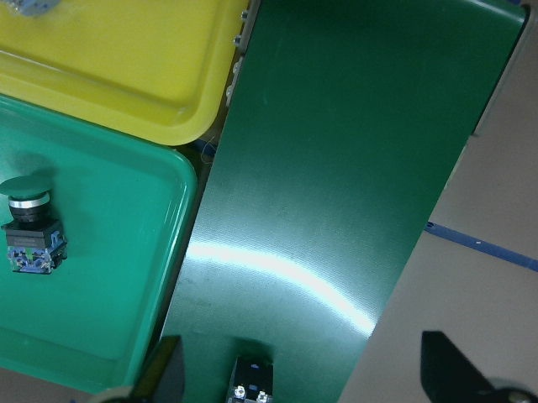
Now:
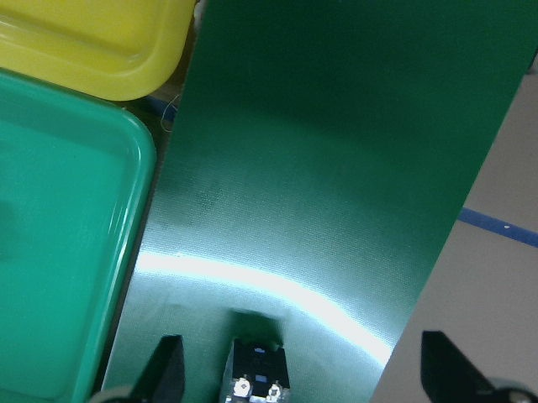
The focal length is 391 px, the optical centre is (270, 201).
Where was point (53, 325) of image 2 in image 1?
[117, 304]
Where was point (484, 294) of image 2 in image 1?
[460, 296]
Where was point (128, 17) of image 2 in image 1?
[178, 79]
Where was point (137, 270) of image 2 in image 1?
[183, 269]
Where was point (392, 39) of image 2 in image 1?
[366, 112]
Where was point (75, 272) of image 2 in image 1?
[134, 265]
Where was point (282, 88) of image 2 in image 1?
[286, 146]
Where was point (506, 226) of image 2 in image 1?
[478, 242]
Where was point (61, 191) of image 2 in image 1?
[127, 205]
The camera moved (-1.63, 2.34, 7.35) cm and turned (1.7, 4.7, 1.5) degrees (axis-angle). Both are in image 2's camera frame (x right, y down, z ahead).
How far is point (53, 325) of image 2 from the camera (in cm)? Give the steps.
Match in image 1: (117, 304)
Lens distortion: small
With the camera's turn undone = (117, 304) rotated by (-1.7, -4.7, -1.5) degrees = (80, 325)
Shift in x = 80 − 53 = 27 px
Pixels from centre = 80 − 270 = -190 px
Depth = (focal length × move right − pixels from centre × move ahead) / shift = (391 × (-1.63) − (-190) × 7.35) / 27 = (-637.33 − (-1396.5)) / 27 = 759.17 / 27 = 28.1 cm
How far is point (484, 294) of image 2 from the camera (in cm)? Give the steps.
Match in image 1: (460, 296)
Lens distortion: small
With the camera's turn undone = (460, 296) rotated by (-1.7, -4.7, -1.5) degrees = (425, 300)
Shift in x = 425 − 484 = -59 px
Pixels from centre = 425 − 270 = 155 px
Depth = (focal length × move right − pixels from centre × move ahead) / shift = (391 × (-1.63) − 155 × 7.35) / (-59) = (-637.33 − 1139.25) / (-59) = -1776.58 / (-59) = 30.1 cm
